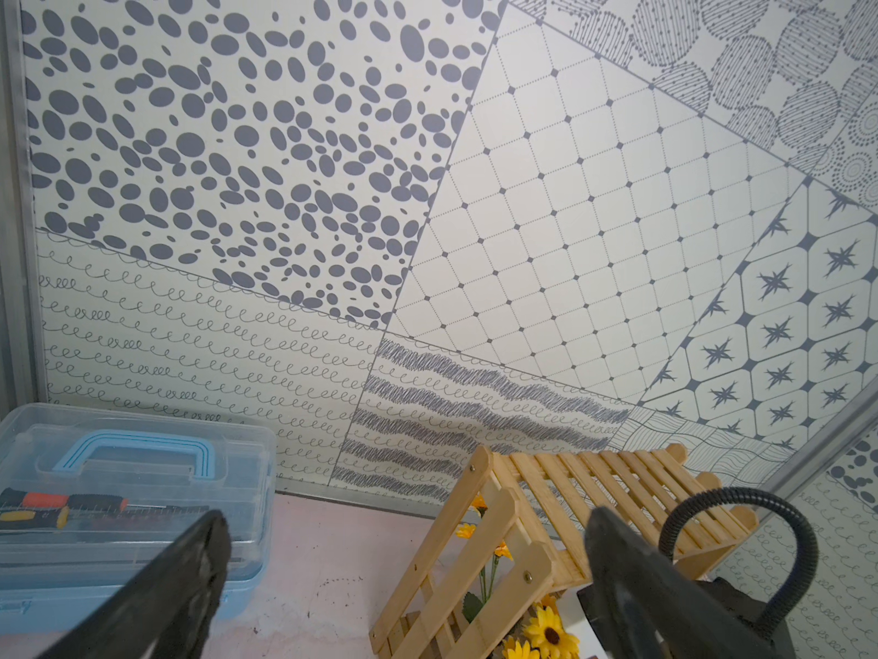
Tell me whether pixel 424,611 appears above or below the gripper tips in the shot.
Below
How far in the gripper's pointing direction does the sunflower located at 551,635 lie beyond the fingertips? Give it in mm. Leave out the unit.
100
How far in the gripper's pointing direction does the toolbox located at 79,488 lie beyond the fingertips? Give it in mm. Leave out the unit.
182
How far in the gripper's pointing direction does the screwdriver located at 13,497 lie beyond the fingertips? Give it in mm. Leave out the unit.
163
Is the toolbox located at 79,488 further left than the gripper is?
Yes
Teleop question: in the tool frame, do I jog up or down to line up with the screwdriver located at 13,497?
down
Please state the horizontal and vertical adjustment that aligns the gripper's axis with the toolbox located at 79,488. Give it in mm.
310 to the left; 202 down
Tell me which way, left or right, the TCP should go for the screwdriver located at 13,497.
left
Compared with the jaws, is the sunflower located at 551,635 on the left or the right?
right
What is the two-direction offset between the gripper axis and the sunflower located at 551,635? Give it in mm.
120 to the right; 267 down
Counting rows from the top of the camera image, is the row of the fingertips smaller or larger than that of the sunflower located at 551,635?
Smaller
